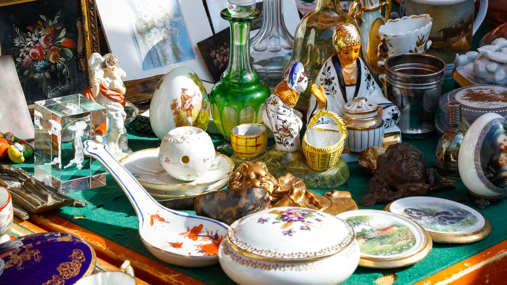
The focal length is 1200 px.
| depth of the amber glass decanter at pixel (x=322, y=13) | 1.34 metres. |
| point (x=473, y=69) observed depth | 1.39 metres. |
| depth at point (x=337, y=90) | 1.29 metres. |
